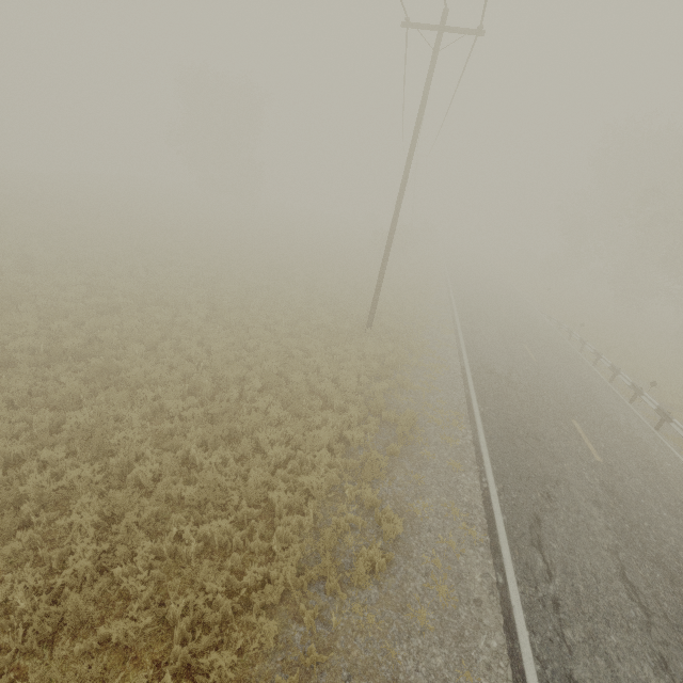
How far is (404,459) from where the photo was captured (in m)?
9.26

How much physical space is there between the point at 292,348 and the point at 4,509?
28.0ft

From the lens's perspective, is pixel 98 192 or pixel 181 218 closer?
pixel 181 218

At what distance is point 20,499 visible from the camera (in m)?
6.28

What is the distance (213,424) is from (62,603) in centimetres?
472

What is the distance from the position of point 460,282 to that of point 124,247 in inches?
1054

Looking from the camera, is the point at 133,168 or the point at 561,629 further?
the point at 133,168

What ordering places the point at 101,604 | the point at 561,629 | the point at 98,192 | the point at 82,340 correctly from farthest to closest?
the point at 98,192 → the point at 82,340 → the point at 561,629 → the point at 101,604

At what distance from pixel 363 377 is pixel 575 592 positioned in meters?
7.76

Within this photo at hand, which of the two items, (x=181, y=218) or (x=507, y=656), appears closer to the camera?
(x=507, y=656)

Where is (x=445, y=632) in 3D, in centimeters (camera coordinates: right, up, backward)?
(174, -486, -571)

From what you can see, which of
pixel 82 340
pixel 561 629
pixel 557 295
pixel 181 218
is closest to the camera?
pixel 561 629

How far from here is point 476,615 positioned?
19.9 feet

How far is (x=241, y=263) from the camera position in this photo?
22.1 m

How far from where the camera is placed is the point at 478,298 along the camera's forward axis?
27297 mm

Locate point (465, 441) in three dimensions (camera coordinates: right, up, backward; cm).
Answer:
(382, -307, -1049)

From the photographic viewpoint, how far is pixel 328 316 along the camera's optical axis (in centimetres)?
1639

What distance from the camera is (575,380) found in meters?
16.1

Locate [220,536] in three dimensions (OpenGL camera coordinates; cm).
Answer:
(-222, -357, -626)

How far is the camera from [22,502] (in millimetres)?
6297
